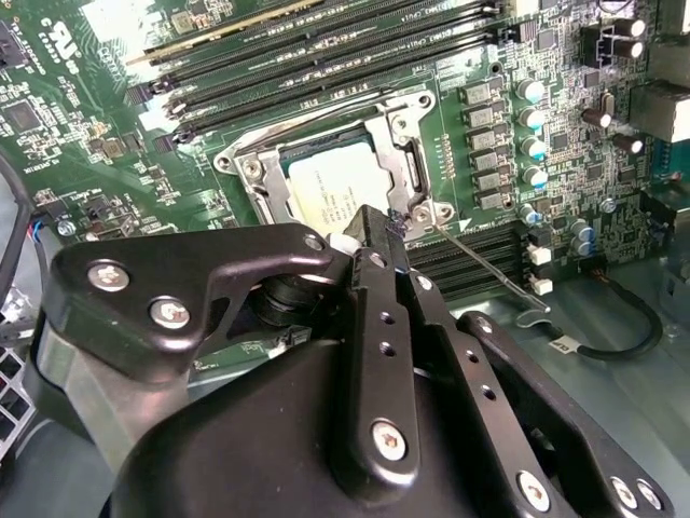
1. Please tell me the depth of the thin silver windowed cpu cover as seen from the camera. [mm]
Seen from the camera, the thin silver windowed cpu cover lies at a depth of 190 mm.
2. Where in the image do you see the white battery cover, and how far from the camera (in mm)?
I'd need a view that shows the white battery cover, and this one doesn't.
